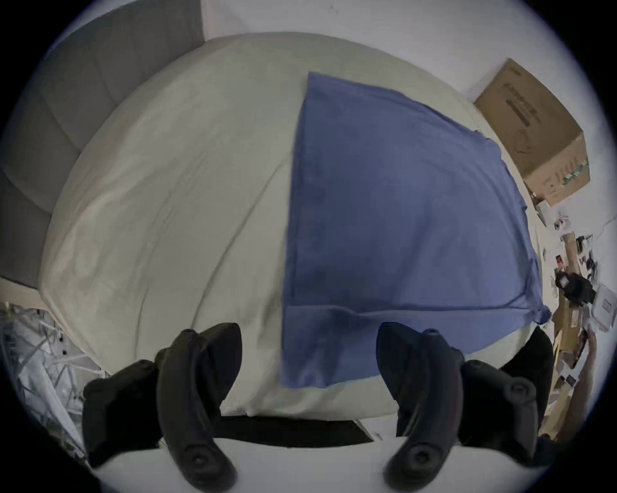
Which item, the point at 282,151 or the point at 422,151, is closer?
the point at 282,151

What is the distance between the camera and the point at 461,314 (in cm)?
15.9

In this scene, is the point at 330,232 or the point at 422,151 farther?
the point at 422,151

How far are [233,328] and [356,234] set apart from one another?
124 mm

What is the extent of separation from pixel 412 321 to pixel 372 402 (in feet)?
0.300

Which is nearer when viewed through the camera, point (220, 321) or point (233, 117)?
point (220, 321)

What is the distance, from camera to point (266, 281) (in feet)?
0.448

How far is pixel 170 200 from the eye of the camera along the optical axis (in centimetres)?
14.2

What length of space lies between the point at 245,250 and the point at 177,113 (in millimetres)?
265

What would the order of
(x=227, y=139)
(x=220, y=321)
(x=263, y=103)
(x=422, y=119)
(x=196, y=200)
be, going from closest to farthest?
(x=220, y=321) < (x=196, y=200) < (x=227, y=139) < (x=263, y=103) < (x=422, y=119)

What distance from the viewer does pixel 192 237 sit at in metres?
0.137

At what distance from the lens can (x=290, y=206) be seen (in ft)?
0.515

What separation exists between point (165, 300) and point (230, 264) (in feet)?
0.223

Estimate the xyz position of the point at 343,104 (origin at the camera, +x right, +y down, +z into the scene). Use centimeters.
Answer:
(5.3, -22.1, 22.2)

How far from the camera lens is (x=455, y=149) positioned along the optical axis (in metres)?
0.248

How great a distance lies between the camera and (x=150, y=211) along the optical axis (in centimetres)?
13.6

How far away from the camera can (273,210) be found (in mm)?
154

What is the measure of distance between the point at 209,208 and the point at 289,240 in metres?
0.078

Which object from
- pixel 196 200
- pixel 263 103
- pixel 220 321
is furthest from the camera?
pixel 263 103

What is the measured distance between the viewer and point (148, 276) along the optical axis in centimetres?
12.0

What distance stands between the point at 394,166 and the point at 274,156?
0.143 metres

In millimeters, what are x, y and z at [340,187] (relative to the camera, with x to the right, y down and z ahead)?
(31, -59, 171)

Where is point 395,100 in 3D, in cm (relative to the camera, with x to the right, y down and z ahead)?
(17.4, -29.5, 26.0)
